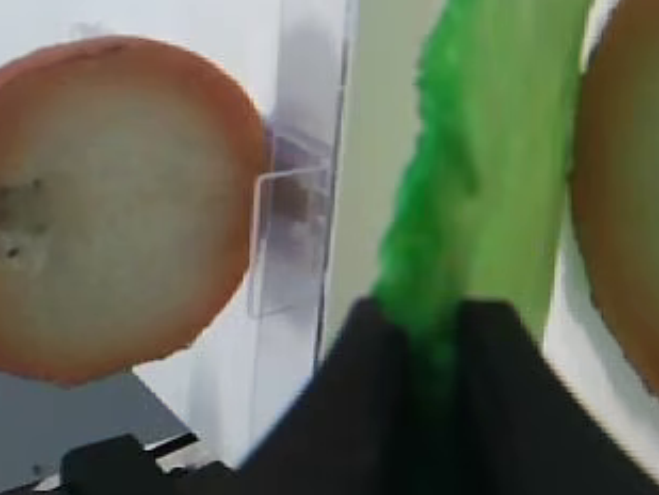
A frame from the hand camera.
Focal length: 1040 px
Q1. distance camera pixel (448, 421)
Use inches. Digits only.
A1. 4.4

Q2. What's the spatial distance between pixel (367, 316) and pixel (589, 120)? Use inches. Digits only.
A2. 3.6

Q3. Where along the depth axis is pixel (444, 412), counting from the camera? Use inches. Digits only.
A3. 4.4

